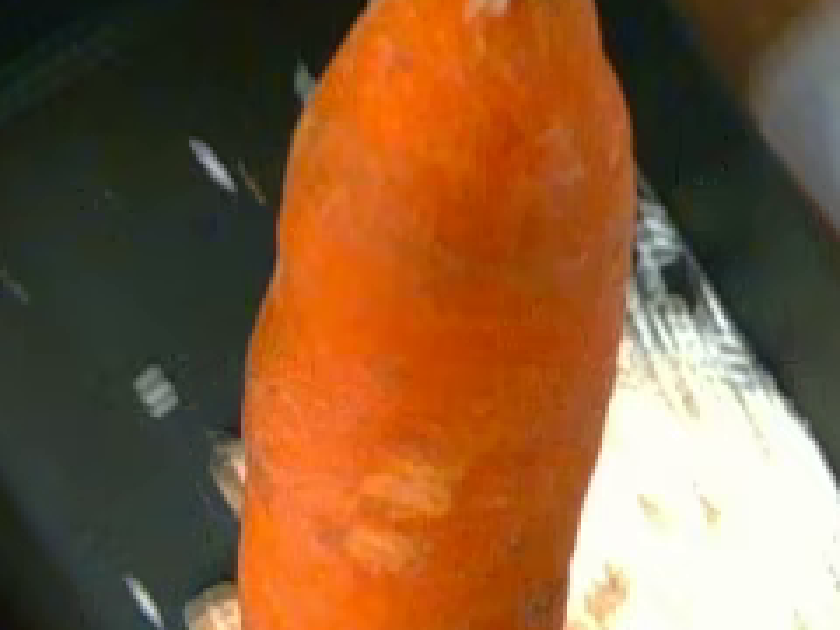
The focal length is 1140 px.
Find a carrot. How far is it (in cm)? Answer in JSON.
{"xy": [439, 323], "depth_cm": 7.3}
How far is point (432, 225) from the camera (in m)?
0.072
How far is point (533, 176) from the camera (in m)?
0.071
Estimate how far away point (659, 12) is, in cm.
19.9
